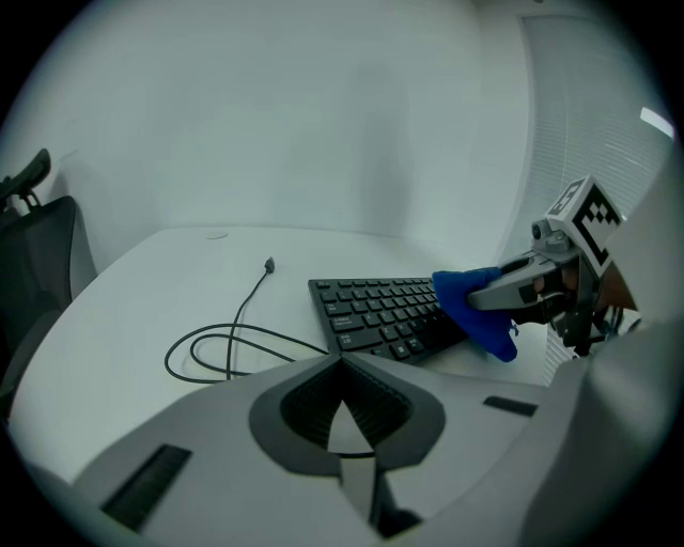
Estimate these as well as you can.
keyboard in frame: Yep
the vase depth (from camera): Can't see any vase
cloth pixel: (472, 311)
